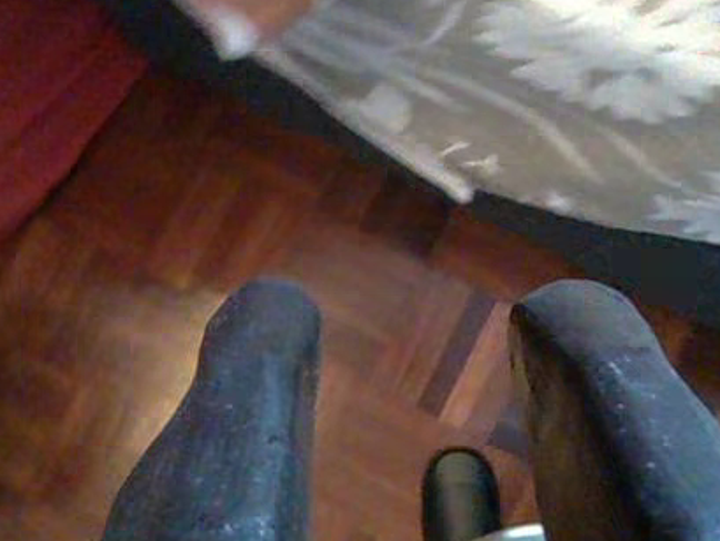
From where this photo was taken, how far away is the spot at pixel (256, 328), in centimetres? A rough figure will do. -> 8 cm.
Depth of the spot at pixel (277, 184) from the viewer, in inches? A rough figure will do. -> 29 in.
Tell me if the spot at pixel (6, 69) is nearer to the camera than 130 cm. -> Yes.
